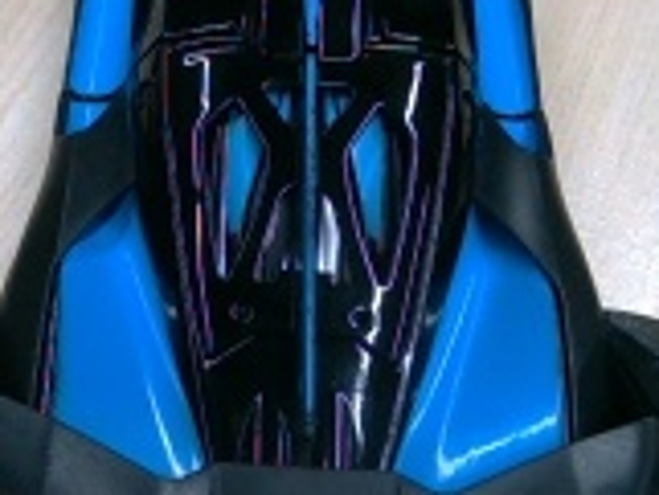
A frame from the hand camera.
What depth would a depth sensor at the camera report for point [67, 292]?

approx. 3.2 inches

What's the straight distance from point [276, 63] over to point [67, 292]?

approx. 1.2 inches

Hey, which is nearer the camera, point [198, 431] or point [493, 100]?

point [198, 431]

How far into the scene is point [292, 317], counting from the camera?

approx. 3.1 inches

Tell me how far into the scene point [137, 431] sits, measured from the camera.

approx. 3.0 inches

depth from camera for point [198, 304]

approx. 3.2 inches

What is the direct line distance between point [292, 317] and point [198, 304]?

approx. 0.3 inches

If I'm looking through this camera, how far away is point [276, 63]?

approx. 3.6 inches

